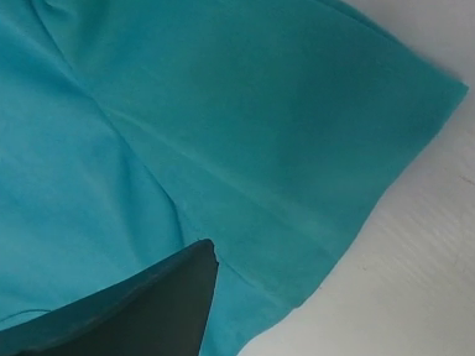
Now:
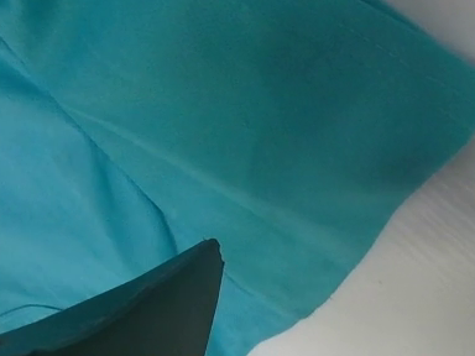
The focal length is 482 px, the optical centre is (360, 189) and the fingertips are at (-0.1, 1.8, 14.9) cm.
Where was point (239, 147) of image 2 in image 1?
[252, 142]
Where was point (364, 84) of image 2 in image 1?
[357, 86]
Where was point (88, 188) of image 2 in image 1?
[110, 183]
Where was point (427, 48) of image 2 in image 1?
[405, 56]
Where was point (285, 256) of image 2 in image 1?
[282, 245]
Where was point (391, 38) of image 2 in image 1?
[377, 49]
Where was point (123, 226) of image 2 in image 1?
[138, 221]
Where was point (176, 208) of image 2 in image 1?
[187, 200]
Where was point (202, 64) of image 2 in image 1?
[225, 70]
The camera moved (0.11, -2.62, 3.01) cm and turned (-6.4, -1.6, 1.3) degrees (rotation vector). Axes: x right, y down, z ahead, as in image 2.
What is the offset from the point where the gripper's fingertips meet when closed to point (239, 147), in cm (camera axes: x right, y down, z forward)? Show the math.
Match in image 1: (252, 142)
Lens distortion: small
With the camera's turn undone = (252, 142) rotated by (6.4, 1.6, -1.3) degrees = (263, 90)
Shift in y = 90 - 147 = -57 px
Pixels from centre = 90 - 189 = -99 px
Depth = (focal length · move down - pixels from centre · move ahead) / shift = (482 · (-2.62) - (-99) · 3.01) / (-57) = (-1262.84 - (-297.99)) / (-57) = -964.85 / (-57) = 16.9 cm
Right of the camera = (x - centre x) · depth / focal length = (239 - 360) · 16.9 / 482 = -4.2 cm
Down from the camera = (y - centre y) · depth / focal length = (147 - 189) · 16.9 / 482 = -1.5 cm
Offset = (right, down, depth) - fingertips = (-4.2, -1.5, 16.9) - (-0.1, 1.8, 14.9) = (-4.1, -3.3, 2.0) cm
Between the fingers? no
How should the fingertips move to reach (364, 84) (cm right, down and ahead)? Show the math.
Match in image 1: (357, 86)
Lens distortion: small
With the camera's turn undone = (357, 86) rotated by (6.4, 1.6, -1.3) degrees = (368, 28)
Shift in y = 28 - 84 = -56 px
Pixels from centre = 28 - 189 = -161 px
Depth = (focal length · move down - pixels from centre · move ahead) / shift = (482 · (-2.62) - (-161) · 3.01) / (-56) = (-1262.84 - (-484.61)) / (-56) = -778.23 / (-56) = 13.9 cm
Right of the camera = (x - centre x) · depth / focal length = (364 - 360) · 13.9 / 482 = 0.1 cm
Down from the camera = (y - centre y) · depth / focal length = (84 - 189) · 13.9 / 482 = -3.0 cm
Offset = (right, down, depth) - fingertips = (0.1, -3.0, 13.9) - (-0.1, 1.8, 14.9) = (0.2, -4.8, -1.0) cm
Between the fingers? no
